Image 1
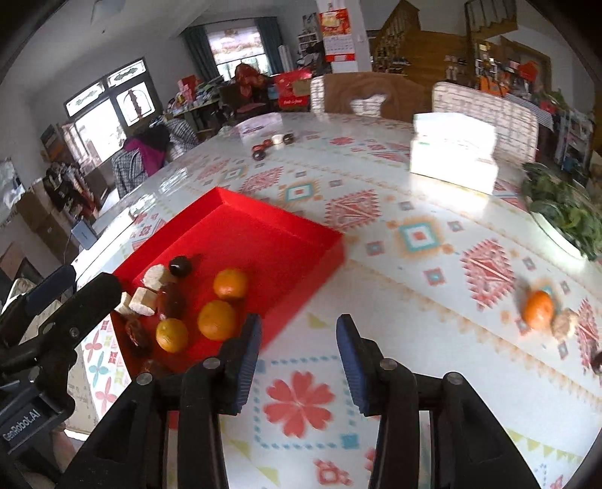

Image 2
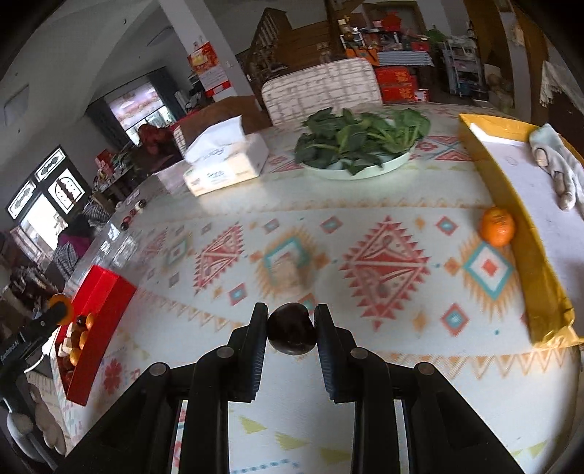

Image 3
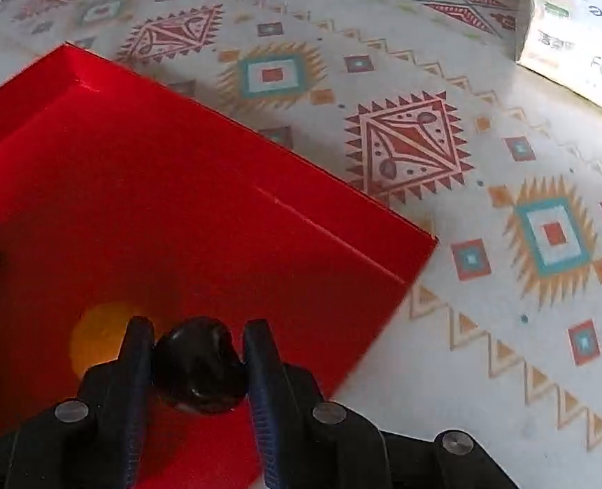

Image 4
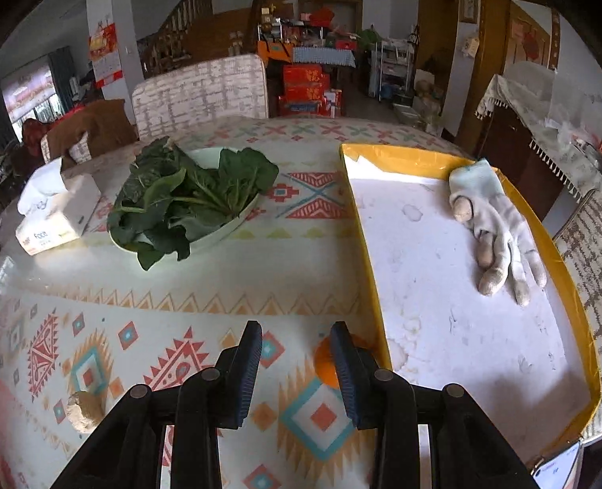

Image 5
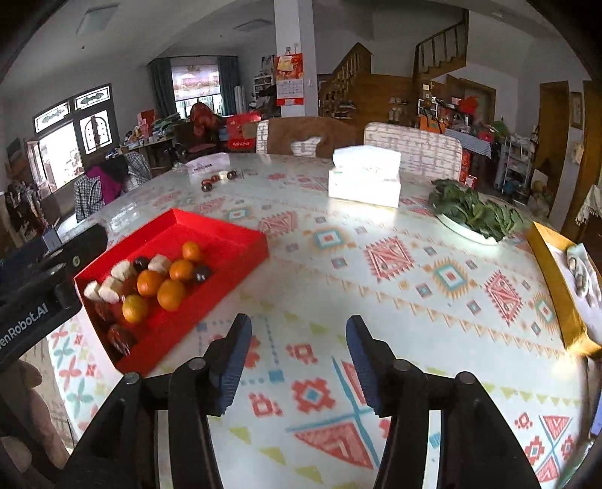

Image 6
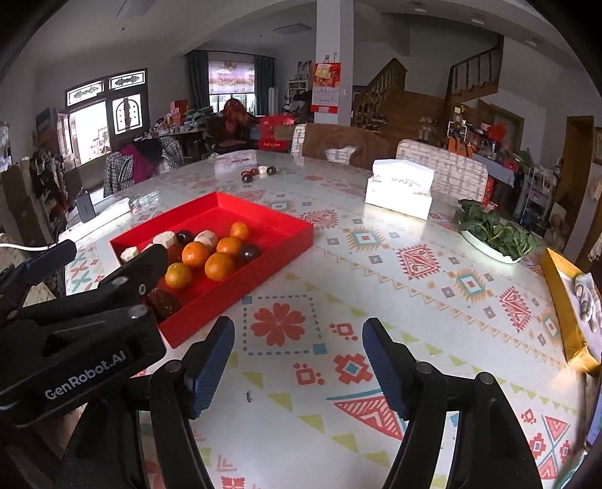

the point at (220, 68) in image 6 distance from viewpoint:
421 centimetres
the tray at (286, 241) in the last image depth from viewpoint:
27 centimetres
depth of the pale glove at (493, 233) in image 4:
18 centimetres
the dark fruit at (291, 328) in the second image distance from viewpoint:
11 centimetres
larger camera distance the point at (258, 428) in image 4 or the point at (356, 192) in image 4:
the point at (356, 192) in image 4
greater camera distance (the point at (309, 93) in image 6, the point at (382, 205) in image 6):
the point at (309, 93) in image 6
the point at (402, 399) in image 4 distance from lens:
6 centimetres
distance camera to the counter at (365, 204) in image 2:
22 centimetres
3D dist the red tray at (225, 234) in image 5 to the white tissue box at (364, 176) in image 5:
26 centimetres
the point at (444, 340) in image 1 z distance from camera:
15 centimetres
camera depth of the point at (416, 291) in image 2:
14 centimetres
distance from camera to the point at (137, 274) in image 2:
31 centimetres
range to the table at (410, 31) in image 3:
28 centimetres
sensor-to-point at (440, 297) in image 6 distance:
25 centimetres
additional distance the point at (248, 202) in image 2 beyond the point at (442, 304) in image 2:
18 centimetres
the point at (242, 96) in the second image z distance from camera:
70 centimetres
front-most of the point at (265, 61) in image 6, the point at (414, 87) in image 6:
the point at (414, 87) in image 6
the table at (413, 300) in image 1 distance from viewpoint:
18 centimetres
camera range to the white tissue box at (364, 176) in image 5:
39 centimetres
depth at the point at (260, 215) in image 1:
29 centimetres
